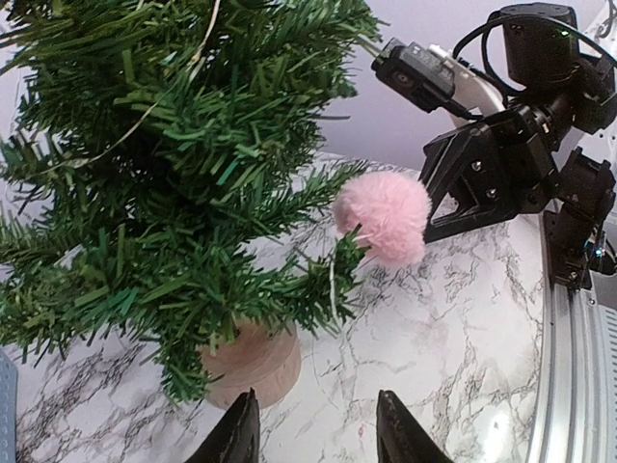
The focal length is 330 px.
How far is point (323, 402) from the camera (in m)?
0.26
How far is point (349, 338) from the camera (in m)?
0.32
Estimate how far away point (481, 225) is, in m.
0.20
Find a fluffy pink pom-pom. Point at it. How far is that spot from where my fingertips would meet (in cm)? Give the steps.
Where the fingertips would meet: pixel (317, 407), depth ≈ 9.3 cm
Fluffy pink pom-pom: pixel (388, 203), depth ≈ 17.2 cm
Ahead = object depth − fingertip depth = 17.2 − 9.3 = 7.9 cm
Right of the fingertips ≈ 3.9 cm
Down from the fingertips ≈ -7.2 cm
Distance = √(ahead² + right² + down²) = √(7.9² + 3.9² + (-7.2)²) = 11.4 cm
